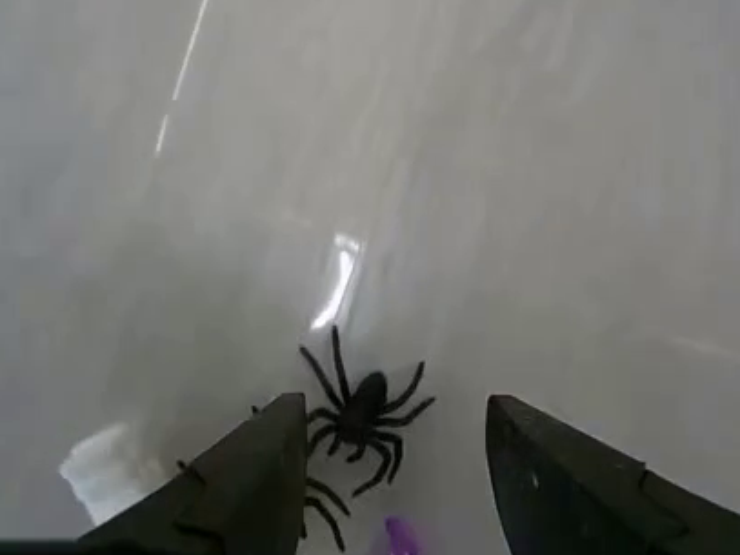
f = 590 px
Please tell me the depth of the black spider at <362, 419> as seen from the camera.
127 mm
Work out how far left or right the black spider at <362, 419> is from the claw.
left 6 mm
